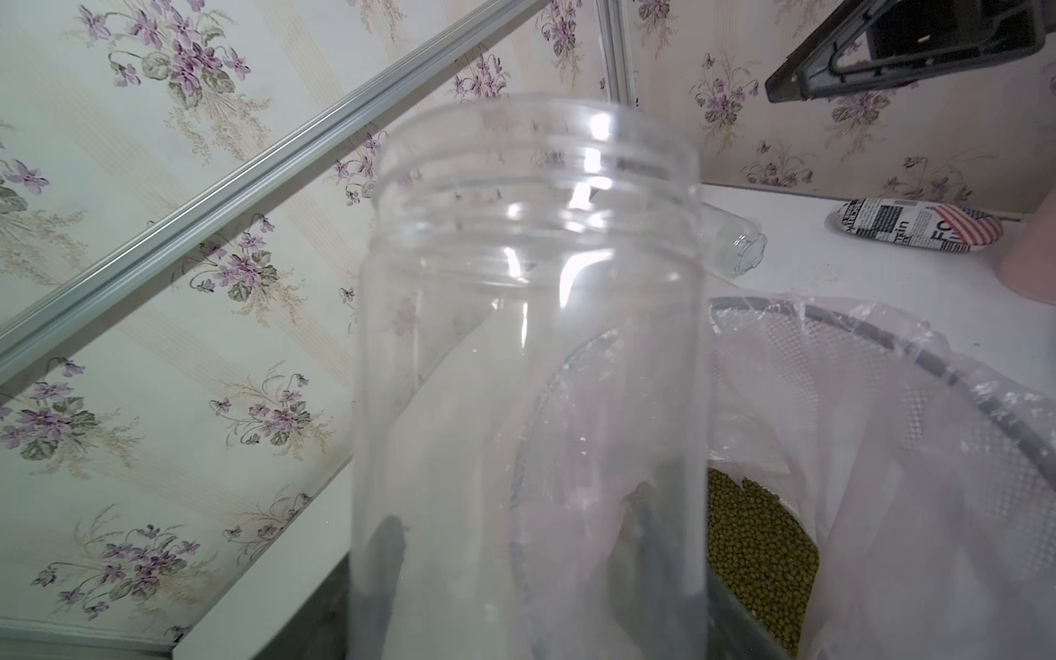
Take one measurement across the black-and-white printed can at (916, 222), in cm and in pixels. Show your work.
Real span ~ 6.1 cm
Opposite edges: (913, 247), (919, 201)
Span in pixels = sqrt((919 - 913)**2 + (247 - 201)**2) = 46 px
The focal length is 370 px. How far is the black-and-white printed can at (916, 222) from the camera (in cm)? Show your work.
Depth = focal length * real span / span in pixels = 370 * 6.1 / 46 = 49.1 cm
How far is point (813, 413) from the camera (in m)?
0.233
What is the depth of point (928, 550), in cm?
17.5
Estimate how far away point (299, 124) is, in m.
0.462
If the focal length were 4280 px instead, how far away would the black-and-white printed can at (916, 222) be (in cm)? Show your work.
Depth = focal length * real span / span in pixels = 4280 * 6.1 / 46 = 567.6 cm
